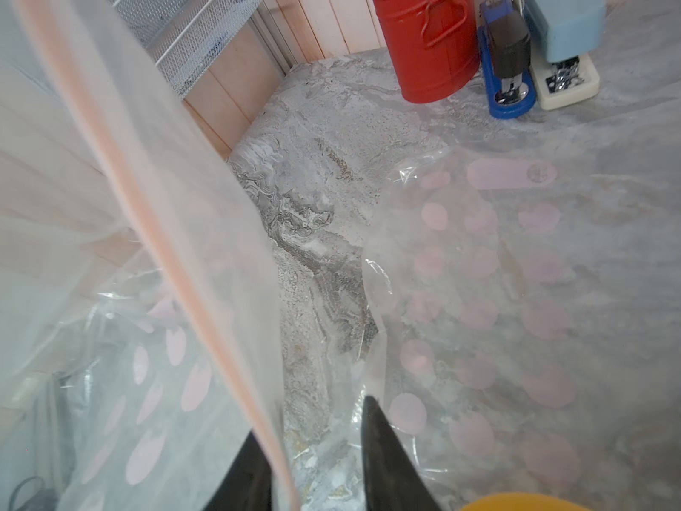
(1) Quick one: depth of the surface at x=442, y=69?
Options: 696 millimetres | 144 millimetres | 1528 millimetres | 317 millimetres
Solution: 317 millimetres
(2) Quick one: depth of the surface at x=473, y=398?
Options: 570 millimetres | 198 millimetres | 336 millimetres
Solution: 198 millimetres
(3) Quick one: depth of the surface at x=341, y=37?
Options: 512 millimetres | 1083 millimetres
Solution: 512 millimetres
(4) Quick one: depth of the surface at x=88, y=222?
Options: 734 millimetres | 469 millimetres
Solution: 469 millimetres
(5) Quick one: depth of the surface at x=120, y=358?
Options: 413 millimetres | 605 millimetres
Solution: 413 millimetres
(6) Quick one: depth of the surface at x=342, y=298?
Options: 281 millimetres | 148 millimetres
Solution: 281 millimetres
